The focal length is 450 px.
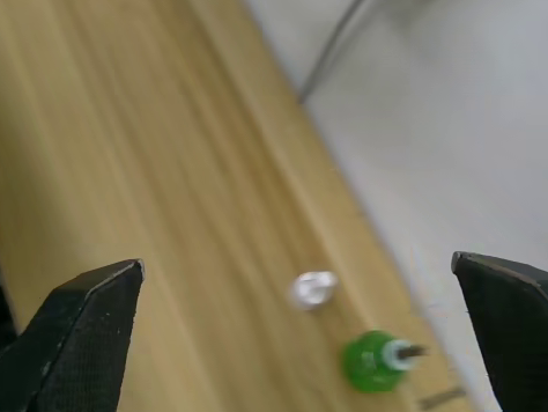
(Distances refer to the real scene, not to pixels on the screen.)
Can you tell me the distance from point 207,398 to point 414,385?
171mm

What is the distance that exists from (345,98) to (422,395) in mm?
261

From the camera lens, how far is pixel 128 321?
9.4cm

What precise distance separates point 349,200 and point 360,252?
5.1 cm

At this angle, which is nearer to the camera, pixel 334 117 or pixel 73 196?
pixel 73 196

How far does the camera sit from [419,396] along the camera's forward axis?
0.359 metres

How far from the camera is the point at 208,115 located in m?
0.406

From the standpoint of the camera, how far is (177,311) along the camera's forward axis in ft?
1.043

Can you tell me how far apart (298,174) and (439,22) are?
0.166 m

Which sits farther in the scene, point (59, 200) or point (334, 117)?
point (334, 117)

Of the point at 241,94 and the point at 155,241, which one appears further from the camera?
the point at 241,94

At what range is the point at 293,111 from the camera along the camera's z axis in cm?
44.4

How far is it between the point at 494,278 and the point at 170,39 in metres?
0.410

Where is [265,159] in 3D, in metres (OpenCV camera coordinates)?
(-0.008, -0.042, 0.406)

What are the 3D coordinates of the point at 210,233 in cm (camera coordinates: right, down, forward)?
(-5.0, 2.1, 35.4)

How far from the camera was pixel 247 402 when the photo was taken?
0.309m

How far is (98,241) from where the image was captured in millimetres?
320

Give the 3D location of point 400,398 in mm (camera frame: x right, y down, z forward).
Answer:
(100, 152, 352)

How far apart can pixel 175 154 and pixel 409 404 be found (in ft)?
0.907

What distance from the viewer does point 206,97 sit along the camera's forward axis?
1.357 ft

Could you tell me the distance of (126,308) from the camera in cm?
9.2
